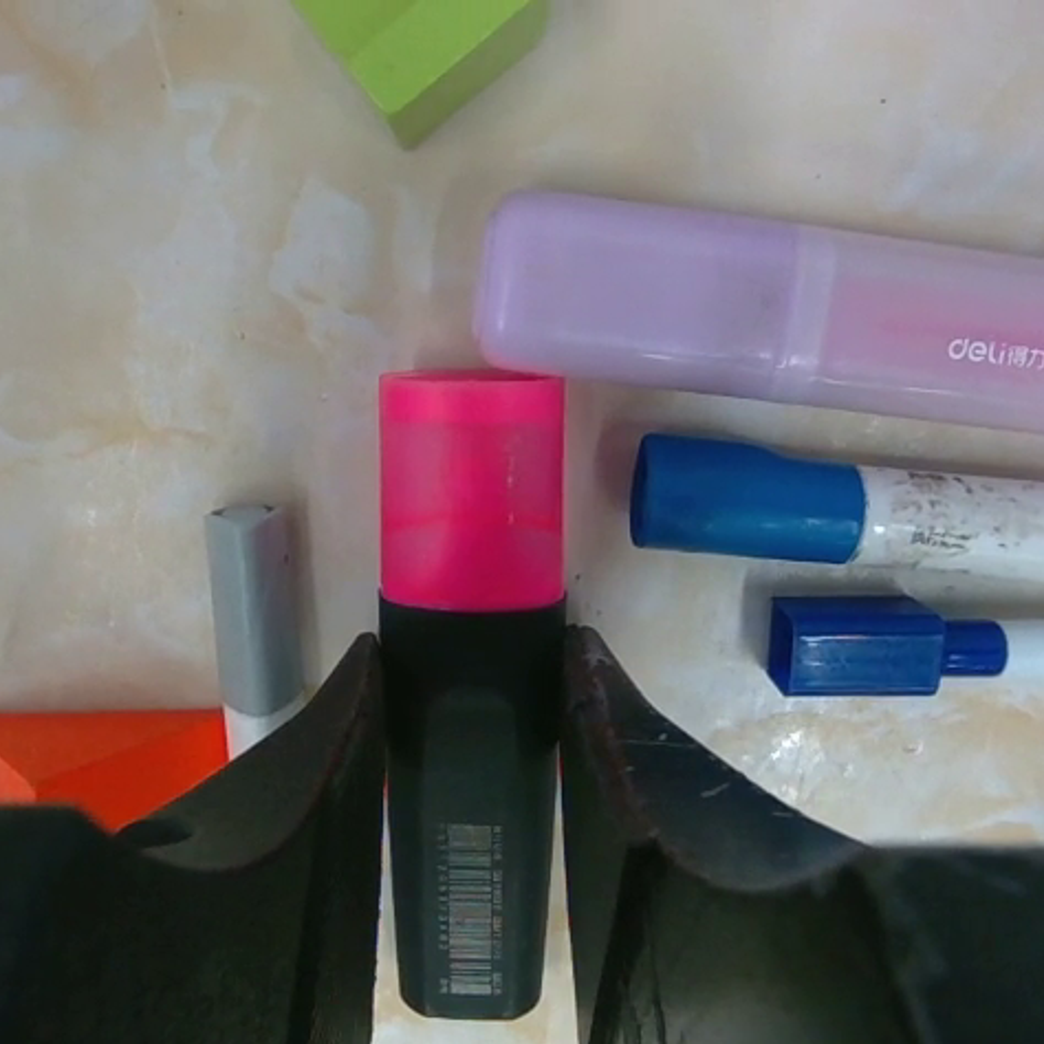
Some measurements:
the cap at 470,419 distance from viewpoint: 0.127 m.
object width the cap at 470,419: 0.025 m.
